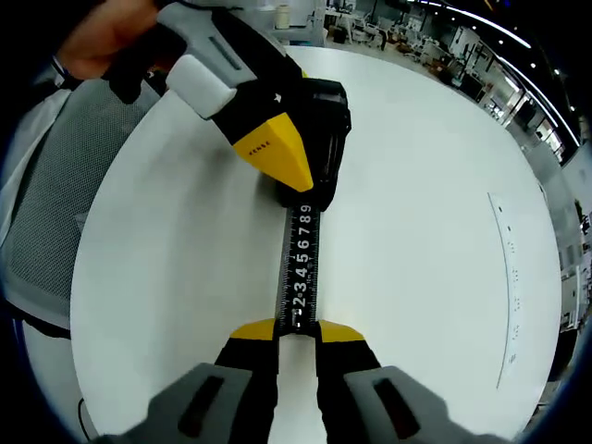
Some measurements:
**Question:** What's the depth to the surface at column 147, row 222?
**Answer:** 14.7 cm.

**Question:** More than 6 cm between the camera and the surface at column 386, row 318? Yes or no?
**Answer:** Yes.

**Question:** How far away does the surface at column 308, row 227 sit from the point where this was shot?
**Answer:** 13.6 cm.

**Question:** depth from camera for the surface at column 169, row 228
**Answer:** 14.6 cm.

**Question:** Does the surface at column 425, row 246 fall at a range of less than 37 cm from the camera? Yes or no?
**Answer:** Yes.

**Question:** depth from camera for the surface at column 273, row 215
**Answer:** 15.5 cm.

